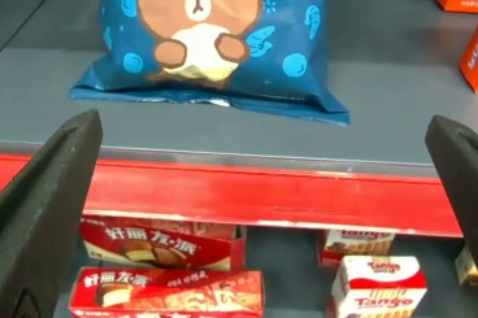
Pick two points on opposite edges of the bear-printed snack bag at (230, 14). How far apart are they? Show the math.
Real size: about 14.5 cm
Edges: (101, 14), (324, 14)
Apparent size = 324 - 101 = 223 px
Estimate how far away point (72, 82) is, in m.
0.322
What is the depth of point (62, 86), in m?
0.318
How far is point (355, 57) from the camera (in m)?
0.354
